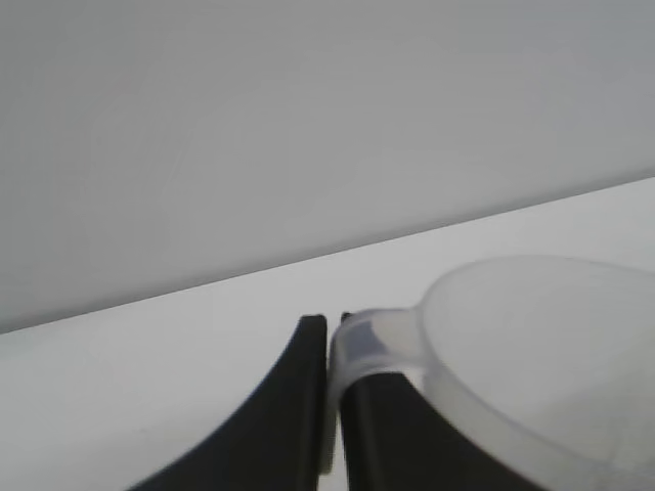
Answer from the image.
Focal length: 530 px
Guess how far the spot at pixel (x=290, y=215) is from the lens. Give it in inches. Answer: 16.6 in
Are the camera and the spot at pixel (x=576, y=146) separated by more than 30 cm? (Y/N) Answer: Y
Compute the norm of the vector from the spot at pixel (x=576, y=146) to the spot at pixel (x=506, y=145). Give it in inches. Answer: 3.2 in
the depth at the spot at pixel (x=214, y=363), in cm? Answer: 34.1 cm
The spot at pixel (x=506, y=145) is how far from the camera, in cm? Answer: 46.8 cm
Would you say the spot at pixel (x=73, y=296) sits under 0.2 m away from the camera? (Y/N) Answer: N
